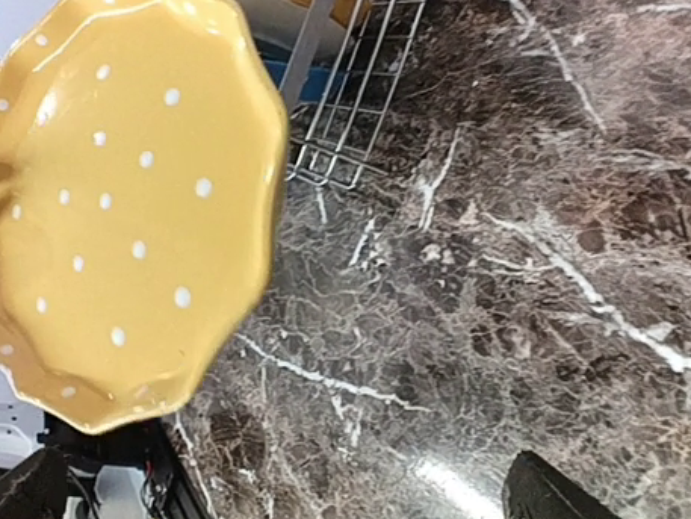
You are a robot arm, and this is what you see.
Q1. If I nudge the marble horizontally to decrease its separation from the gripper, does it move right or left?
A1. left

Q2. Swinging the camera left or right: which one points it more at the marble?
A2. right

